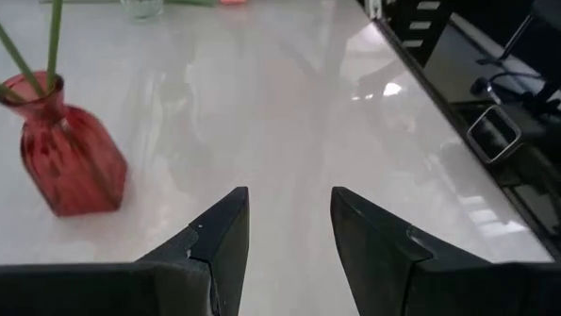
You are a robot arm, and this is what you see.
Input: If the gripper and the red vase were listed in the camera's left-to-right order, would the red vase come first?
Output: yes
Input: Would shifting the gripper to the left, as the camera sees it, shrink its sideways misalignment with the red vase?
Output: yes
